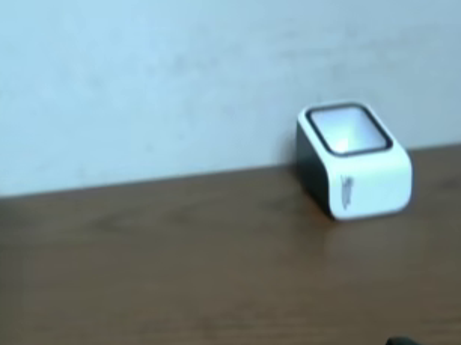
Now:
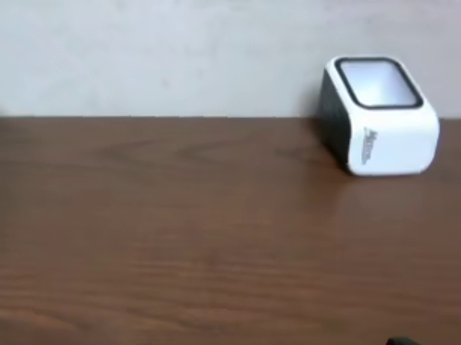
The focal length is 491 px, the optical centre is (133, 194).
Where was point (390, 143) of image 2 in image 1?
[368, 187]
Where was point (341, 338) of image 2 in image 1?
out of view
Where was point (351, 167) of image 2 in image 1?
[334, 213]
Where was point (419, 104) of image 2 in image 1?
[389, 146]
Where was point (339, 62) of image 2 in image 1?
[310, 113]
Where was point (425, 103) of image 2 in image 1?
[395, 144]
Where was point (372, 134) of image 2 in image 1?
[349, 181]
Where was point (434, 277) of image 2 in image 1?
[423, 319]
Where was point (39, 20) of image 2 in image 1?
[22, 105]
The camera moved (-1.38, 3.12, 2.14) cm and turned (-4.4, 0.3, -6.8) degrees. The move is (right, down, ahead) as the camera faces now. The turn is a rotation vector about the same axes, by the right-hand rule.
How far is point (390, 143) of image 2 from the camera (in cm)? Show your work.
In image 1: (368, 187)
Lens distortion: small
Corrected for the turn = (368, 187) rotated by (4.4, -0.3, 6.8) degrees = (367, 177)
Disparity in y = 177 - 143 = 34 px
Pixels from centre = 177 - 194 = -17 px
Depth = (focal length * move down - pixels from centre * move ahead) / disparity = (491 * 3.12 - (-17) * 2.14) / 34 = (1531.92 - (-36.38)) / 34 = 1568.3 / 34 = 46.1 cm
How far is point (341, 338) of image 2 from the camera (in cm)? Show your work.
In image 1: out of view, so can't triangulate
Depth by eye ≈ 31.3 cm
